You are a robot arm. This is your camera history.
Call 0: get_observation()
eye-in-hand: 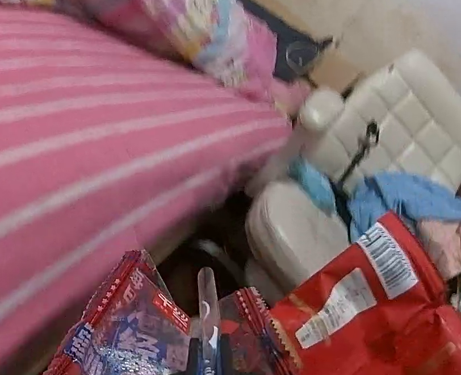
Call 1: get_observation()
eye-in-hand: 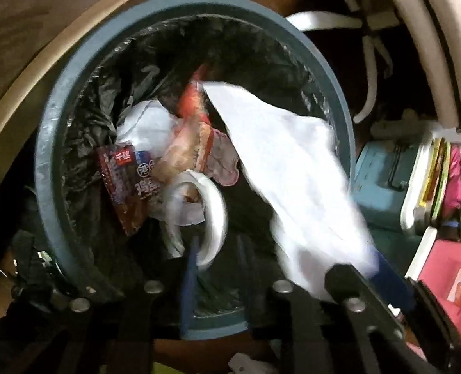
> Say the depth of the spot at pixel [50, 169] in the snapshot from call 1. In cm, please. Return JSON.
{"answer_cm": 9.8}
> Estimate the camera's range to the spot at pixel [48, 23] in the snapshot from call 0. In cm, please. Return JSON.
{"answer_cm": 60.0}
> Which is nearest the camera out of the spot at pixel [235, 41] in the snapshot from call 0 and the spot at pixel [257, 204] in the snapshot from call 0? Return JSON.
{"answer": "spot at pixel [257, 204] in the snapshot from call 0"}
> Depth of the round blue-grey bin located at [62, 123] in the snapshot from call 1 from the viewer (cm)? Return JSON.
{"answer_cm": 10.1}
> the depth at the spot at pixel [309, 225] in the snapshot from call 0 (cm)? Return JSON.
{"answer_cm": 69.1}
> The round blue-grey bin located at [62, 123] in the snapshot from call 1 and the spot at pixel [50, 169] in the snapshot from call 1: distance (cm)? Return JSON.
{"answer_cm": 2.6}
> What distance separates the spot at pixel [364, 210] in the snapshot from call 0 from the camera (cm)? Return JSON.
{"answer_cm": 87.1}
